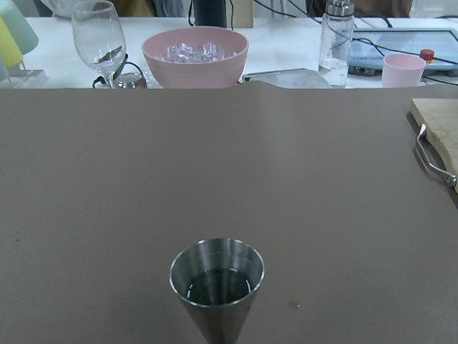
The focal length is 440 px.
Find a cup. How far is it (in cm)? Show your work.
Location: (402, 68)
Edges: (383, 70), (423, 70)
Size in pixels = 423 − 383 = 40 px
Physical size ≈ 6.9 cm
Distance from the camera = focal length × physical size ÷ size in pixels = 440 × 6.9 ÷ 40 = 75.9 cm
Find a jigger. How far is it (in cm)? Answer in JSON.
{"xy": [216, 277], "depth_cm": 24.1}
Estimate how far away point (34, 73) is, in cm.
90.0
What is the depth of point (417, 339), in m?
0.319
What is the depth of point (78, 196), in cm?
44.4
